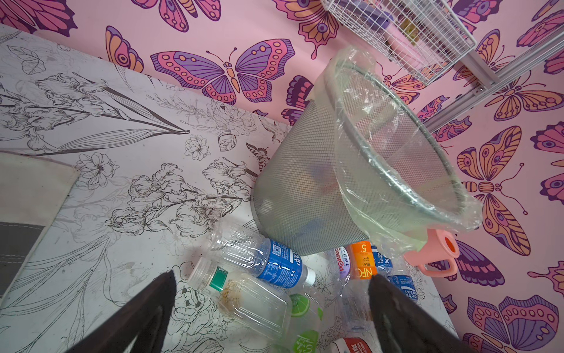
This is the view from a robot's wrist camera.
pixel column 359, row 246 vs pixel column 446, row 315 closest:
Pixel column 359, row 246.
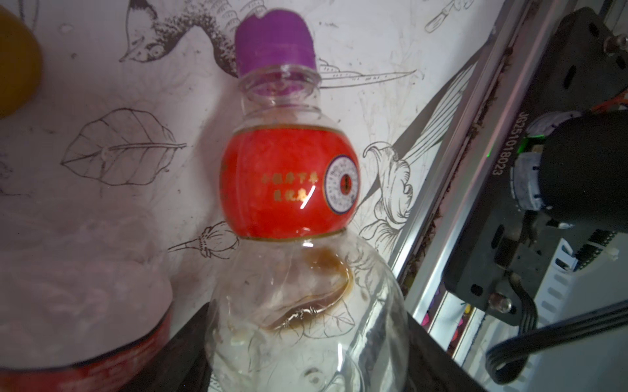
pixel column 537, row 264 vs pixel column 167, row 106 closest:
Pixel column 167, row 106.
